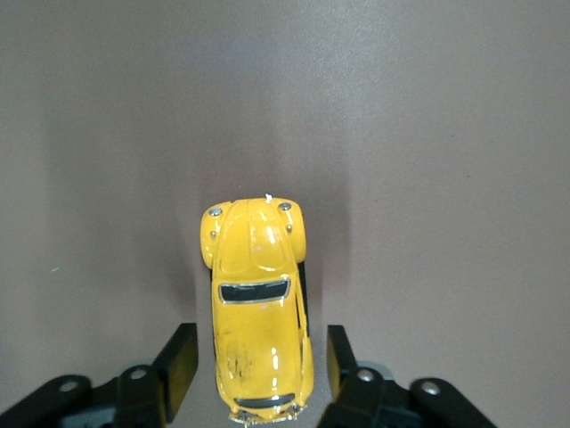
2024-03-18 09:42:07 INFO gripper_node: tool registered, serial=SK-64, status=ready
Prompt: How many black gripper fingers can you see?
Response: I can see two black gripper fingers.

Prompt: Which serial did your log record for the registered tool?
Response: The log recorded the serial SK-64.

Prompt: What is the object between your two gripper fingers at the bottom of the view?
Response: It is a yellow toy car.

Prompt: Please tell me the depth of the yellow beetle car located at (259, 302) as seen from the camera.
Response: approximately 13.7cm

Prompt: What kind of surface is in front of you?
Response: A plain, smooth grey surface

